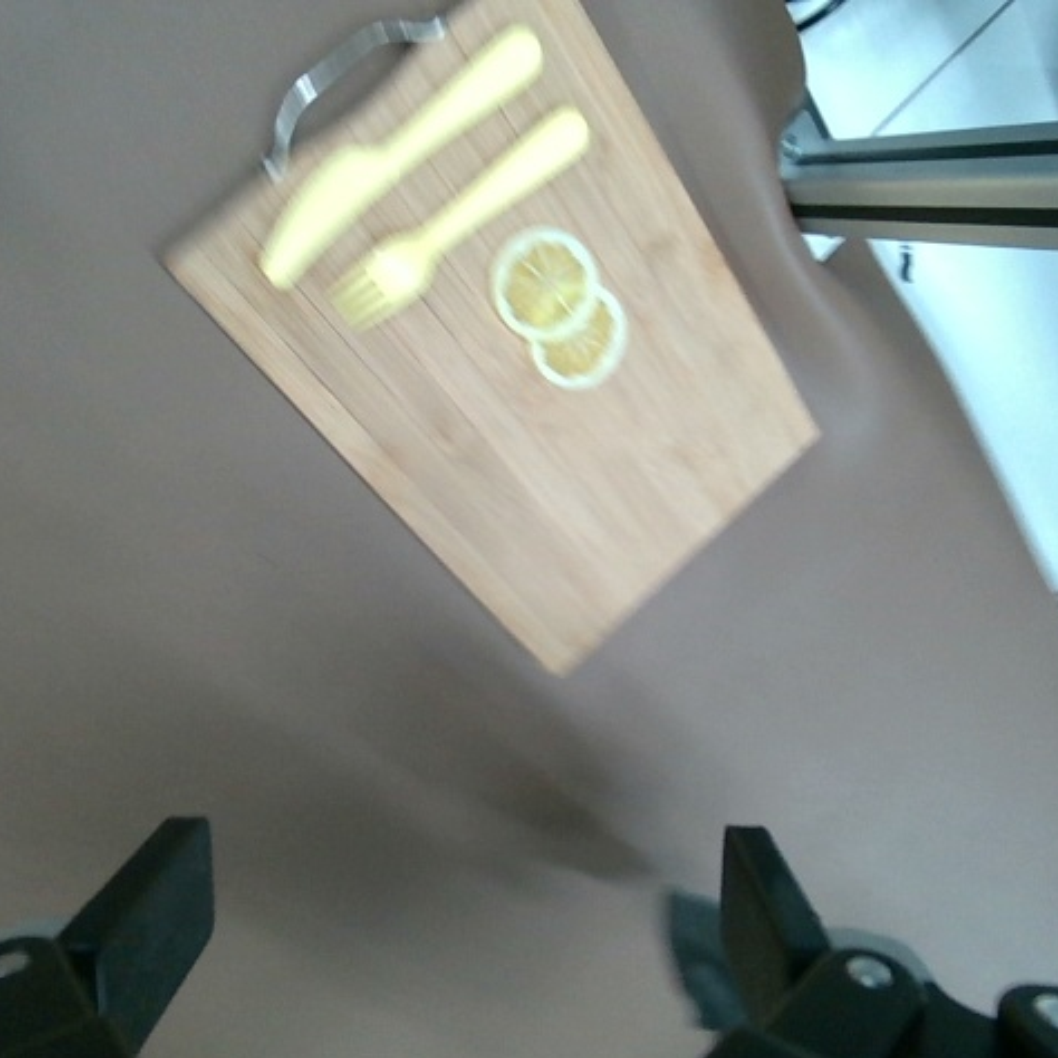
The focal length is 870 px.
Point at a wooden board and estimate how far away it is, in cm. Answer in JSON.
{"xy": [563, 501], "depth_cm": 51.8}
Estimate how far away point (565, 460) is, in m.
0.508
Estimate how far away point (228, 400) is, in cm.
43.9
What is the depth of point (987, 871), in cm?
84.1
